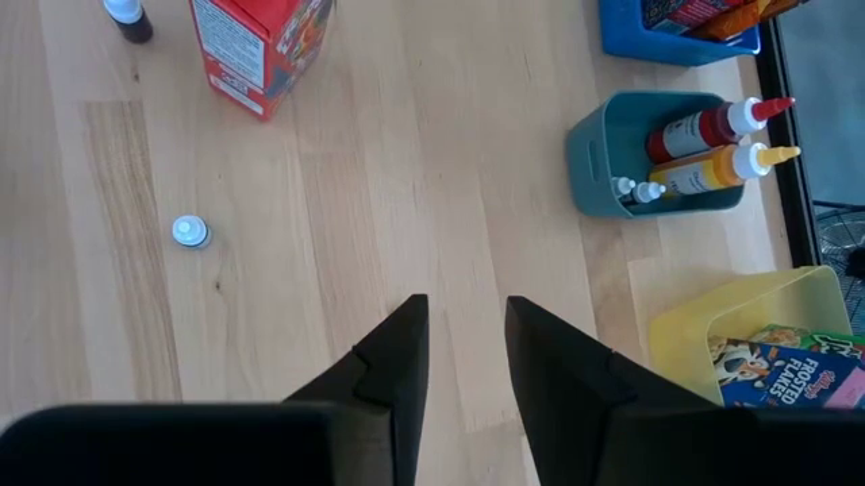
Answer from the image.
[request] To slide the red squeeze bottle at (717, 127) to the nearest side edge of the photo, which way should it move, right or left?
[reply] Right
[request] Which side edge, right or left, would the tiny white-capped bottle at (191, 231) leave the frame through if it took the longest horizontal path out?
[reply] Right
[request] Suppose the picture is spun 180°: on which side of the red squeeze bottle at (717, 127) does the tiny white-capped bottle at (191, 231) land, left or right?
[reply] Right
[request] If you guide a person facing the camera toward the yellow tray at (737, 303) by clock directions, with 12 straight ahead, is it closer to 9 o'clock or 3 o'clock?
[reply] 9 o'clock
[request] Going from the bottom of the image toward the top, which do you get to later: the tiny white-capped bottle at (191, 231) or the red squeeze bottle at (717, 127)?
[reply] The red squeeze bottle
